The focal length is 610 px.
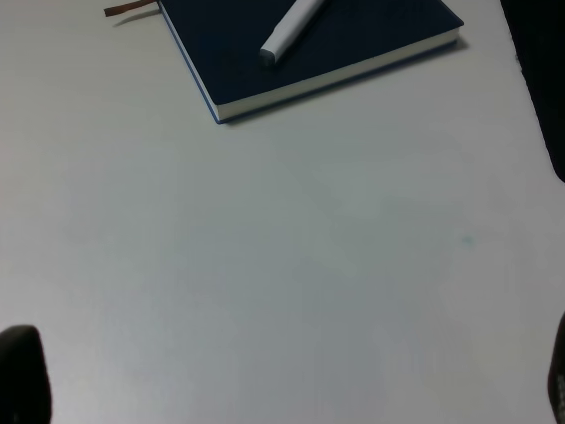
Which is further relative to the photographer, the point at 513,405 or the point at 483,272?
the point at 483,272

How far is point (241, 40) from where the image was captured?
482 millimetres

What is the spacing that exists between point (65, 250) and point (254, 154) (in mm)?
147

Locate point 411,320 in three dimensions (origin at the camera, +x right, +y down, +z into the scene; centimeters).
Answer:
(7.9, 6.7, 37.8)

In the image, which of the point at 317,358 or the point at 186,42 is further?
the point at 186,42

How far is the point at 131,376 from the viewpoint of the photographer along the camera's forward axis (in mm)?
358

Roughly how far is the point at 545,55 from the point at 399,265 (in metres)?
0.23

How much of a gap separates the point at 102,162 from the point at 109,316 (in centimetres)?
12.1

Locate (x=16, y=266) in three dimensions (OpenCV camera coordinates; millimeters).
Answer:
(-173, 35, 394)

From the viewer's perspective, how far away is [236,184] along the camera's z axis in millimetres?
430

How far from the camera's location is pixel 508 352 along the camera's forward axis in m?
0.37

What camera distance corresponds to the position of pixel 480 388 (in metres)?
0.36

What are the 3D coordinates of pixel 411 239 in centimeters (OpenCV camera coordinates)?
(8.6, 1.8, 40.9)

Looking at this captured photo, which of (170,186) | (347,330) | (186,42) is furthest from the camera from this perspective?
(186,42)

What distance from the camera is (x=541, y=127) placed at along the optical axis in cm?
46.1

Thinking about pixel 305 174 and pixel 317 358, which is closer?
pixel 317 358

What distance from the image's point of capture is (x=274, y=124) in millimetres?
460

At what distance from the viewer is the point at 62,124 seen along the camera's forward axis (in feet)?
1.50

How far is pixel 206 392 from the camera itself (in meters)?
0.35

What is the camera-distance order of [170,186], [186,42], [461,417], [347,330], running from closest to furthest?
[461,417], [347,330], [170,186], [186,42]

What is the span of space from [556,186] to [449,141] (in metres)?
0.08

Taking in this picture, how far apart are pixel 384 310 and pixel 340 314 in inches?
1.09

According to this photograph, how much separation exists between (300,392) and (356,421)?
0.04 m
